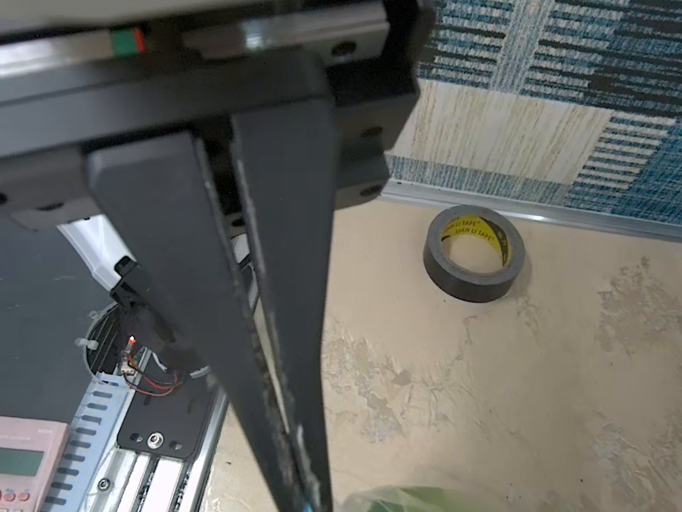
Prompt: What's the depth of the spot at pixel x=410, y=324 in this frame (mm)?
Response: Looks like 485 mm.

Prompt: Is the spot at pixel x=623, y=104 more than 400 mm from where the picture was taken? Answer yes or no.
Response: yes

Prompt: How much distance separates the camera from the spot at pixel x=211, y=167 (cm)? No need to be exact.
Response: Around 11 cm.

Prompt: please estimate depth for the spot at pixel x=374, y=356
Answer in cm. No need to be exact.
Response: The spot at pixel x=374, y=356 sits about 46 cm away.

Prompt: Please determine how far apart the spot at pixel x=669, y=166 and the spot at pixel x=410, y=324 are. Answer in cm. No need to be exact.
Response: That's roughly 39 cm.

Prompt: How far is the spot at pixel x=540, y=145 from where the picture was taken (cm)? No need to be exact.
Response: I'd say 60 cm.

